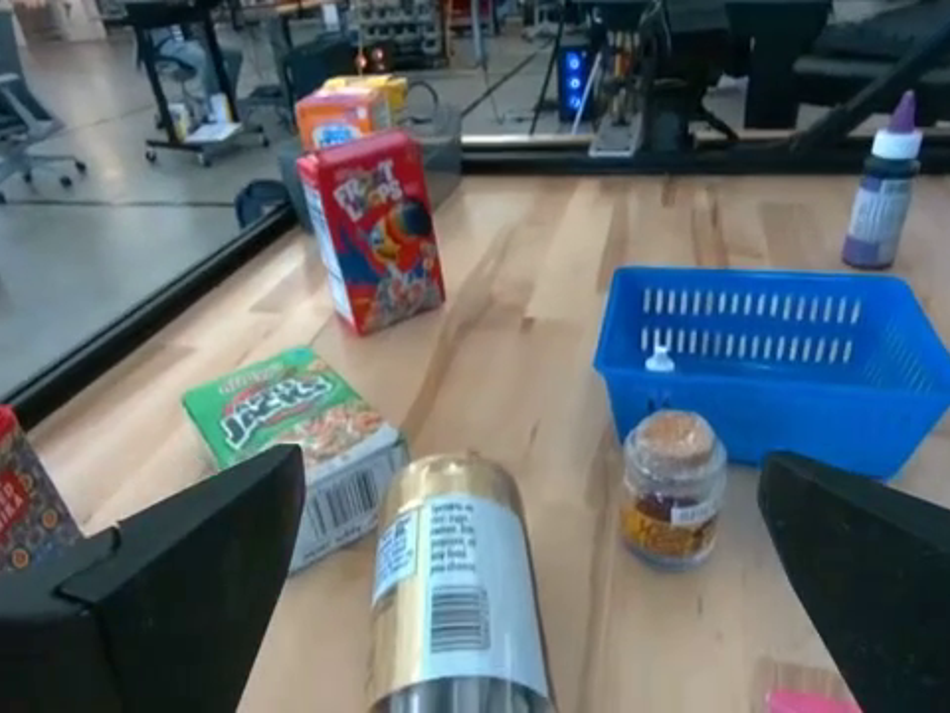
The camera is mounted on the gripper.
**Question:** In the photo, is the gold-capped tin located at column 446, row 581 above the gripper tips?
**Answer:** No.

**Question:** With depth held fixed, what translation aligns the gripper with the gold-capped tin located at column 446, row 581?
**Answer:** Left: 0.8 in and down: 3.8 in.

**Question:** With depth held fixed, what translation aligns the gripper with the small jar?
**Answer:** Right: 3.0 in and down: 3.7 in.

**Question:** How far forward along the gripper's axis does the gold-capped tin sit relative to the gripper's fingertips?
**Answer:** ~3.7 in.

